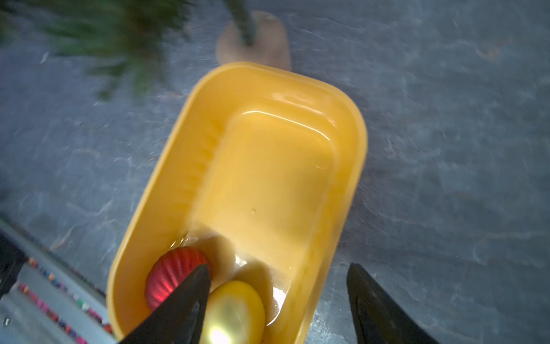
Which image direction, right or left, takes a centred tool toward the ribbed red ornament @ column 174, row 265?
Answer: Left
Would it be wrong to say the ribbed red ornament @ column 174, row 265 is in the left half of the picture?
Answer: No
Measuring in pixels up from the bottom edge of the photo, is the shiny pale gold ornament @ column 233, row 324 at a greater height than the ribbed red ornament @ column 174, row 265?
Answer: No
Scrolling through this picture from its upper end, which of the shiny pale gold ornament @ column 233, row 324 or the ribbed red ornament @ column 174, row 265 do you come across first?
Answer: The ribbed red ornament
